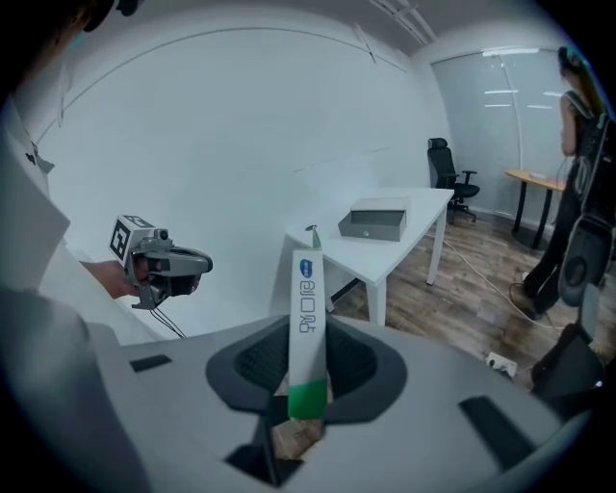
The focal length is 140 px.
Input: Which is farther away in this picture, the surface at (426, 177) or the surface at (359, 248)?
Output: surface at (426, 177)
Input: Which is the far one, the surface at (300, 175) or the surface at (257, 326)?
Output: surface at (300, 175)
Input: Which one is more in the foreground, the surface at (280, 261) or the surface at (426, 146)?
Output: surface at (280, 261)
Input: i need the depth for the surface at (424, 268)
[mm] No need to be exact.
Output: 1132
